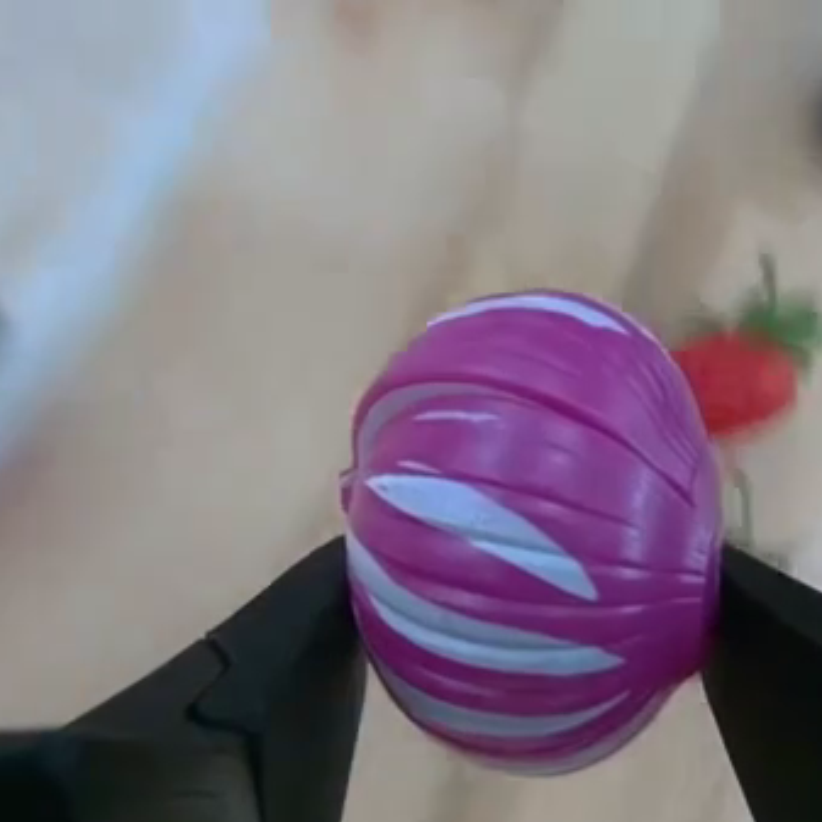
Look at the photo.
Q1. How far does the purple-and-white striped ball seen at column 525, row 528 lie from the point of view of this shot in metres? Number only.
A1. 0.075

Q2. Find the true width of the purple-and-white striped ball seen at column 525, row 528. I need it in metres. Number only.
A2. 0.041

